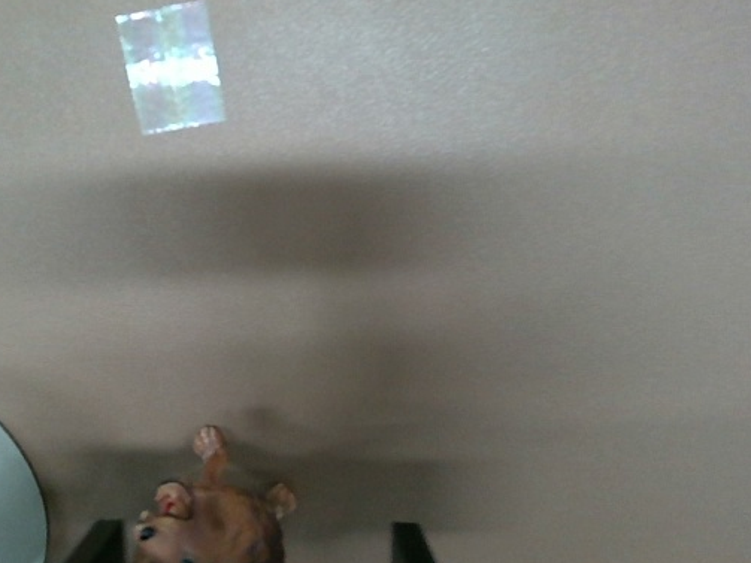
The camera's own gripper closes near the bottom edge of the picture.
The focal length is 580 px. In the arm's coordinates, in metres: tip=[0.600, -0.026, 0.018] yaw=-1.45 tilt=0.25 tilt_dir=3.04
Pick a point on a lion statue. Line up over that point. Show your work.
Lion statue: at (205, 560)
Spot straight below the gripper: (258, 544)
Offset right in the picture ≈ -0.007 m
Offset up in the picture ≈ 0.023 m, after correcting for the viewing angle (in raw pixels, the point is below the landing spot)
Picture right, in the arm's axes = (cos(yaw), sin(yaw)) = (cos(-1.45), sin(-1.45)) = (0.121, -0.993)
Picture up, in the arm's axes = (-sin(yaw), cos(yaw)) = (0.993, 0.121)
Move = offset right * picture right + offset up * picture up = -0.007 * (0.121, -0.993) + 0.023 * (0.993, 0.121) = (0.022, 0.010) m
Goal = tip + move = (0.600, -0.026) + (0.022, 0.010) = (0.622, -0.016) m
Distance to move = sqrt(0.022^2 + 0.010^2) = 0.024 m
Already lined up (within 0.02 m)? 0.024 >= 0.02, so no
